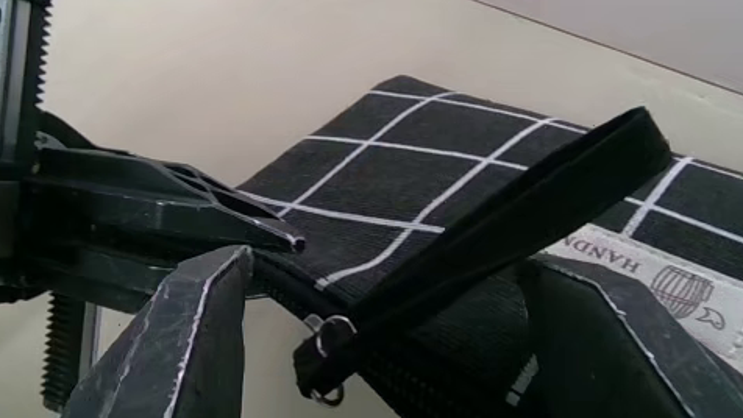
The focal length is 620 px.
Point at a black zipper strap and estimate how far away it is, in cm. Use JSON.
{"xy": [603, 166], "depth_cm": 8.4}
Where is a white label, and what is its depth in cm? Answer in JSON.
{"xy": [725, 311], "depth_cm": 12.1}
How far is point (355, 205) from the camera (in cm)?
17.7
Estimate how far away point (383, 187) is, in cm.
18.1
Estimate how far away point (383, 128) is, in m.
0.211
